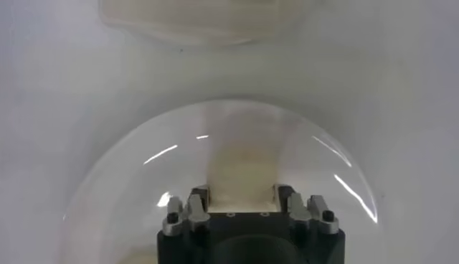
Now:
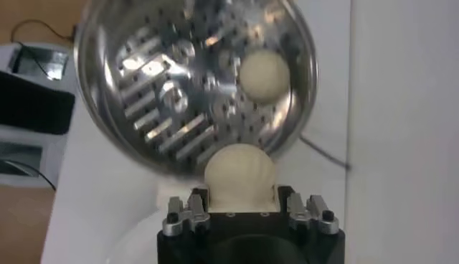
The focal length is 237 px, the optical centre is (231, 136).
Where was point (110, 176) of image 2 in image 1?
[45, 72]
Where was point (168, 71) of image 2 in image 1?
out of view
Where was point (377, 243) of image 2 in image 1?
out of view
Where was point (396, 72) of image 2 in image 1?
out of view
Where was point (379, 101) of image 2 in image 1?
out of view
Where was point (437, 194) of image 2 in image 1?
out of view
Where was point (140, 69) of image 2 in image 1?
out of view
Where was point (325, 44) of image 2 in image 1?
out of view
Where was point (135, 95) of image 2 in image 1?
out of view
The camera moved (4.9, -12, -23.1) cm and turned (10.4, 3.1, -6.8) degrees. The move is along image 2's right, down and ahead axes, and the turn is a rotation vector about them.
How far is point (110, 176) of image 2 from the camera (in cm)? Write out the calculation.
Same point in image 1: (45, 72)
Lens distortion: small
Corrected for the turn = (45, 72) rotated by (-10.4, -3.1, 6.8) degrees = (38, 93)
Disparity in y = 93 − 176 = -83 px
Pixels from centre = 93 − 136 = -43 px
Depth = (focal length × move down − pixels from centre × move ahead) ÷ disparity = (237 × (-12) − (-43) × (-23.1)) ÷ (-83) = (-2844 − 993.3) ÷ (-83) = -3837.3 ÷ (-83) = 46.2 cm
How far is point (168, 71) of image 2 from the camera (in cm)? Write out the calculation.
Same point in image 1: out of view, so can't triangulate
Estimated depth ≈ 35.1 cm
